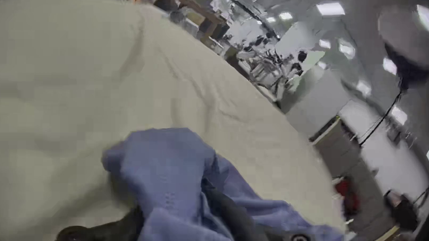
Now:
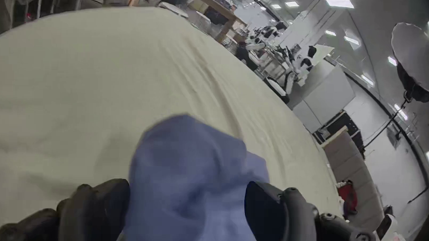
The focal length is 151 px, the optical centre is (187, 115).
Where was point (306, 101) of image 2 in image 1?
[298, 107]
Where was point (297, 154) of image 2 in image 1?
[254, 127]
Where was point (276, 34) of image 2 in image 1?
[266, 42]
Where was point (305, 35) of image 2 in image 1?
[298, 46]
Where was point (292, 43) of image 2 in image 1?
[285, 53]
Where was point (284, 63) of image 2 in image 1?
[275, 71]
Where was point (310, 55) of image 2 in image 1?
[300, 60]
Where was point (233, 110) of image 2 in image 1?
[148, 57]
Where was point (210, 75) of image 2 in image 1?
[142, 39]
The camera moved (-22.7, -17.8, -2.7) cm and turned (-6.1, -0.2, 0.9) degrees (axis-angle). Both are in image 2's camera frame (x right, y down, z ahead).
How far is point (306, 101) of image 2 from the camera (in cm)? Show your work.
In image 1: (298, 107)
Lens distortion: too large to triangulate
Estimated depth ≈ 273.8 cm
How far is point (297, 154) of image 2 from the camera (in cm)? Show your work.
In image 1: (254, 127)
Lens distortion: too large to triangulate
Estimated depth ≈ 50.5 cm
